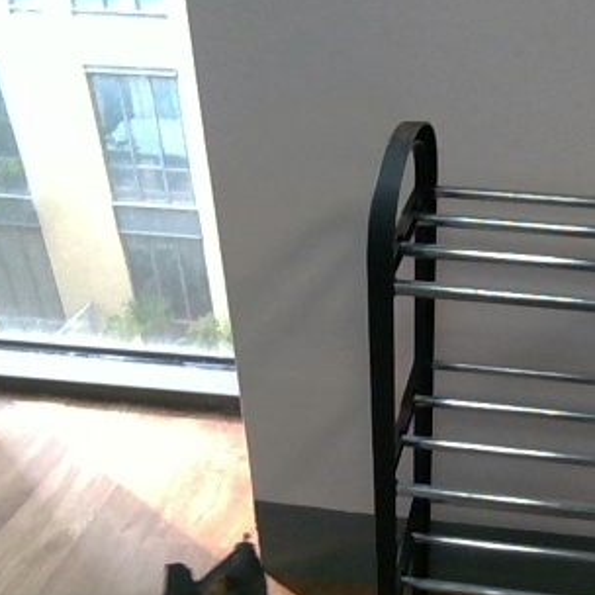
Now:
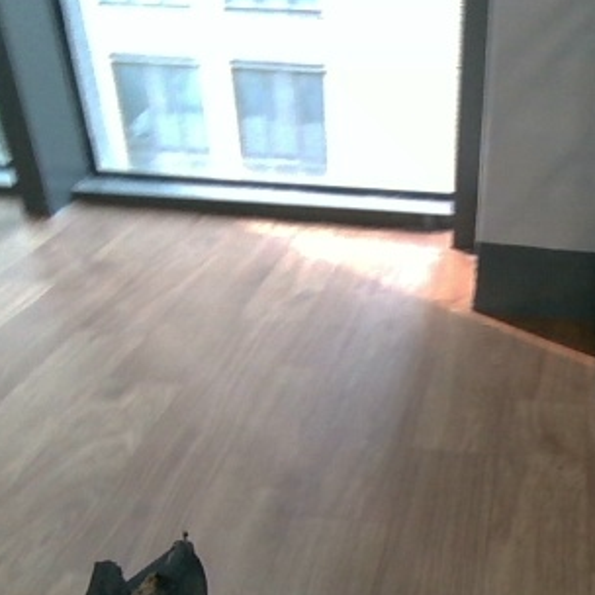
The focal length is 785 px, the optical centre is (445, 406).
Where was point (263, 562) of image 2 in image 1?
out of view
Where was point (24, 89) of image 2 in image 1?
out of view
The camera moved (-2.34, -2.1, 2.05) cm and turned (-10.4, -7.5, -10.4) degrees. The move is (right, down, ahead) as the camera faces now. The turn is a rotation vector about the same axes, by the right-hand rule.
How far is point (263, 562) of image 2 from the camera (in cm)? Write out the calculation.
Match in image 1: out of view, so can't triangulate
Depth by eye ≈ 73.9 cm
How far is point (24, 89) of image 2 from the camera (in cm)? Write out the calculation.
Match in image 1: out of view, so can't triangulate
Depth by eye ≈ 130.7 cm
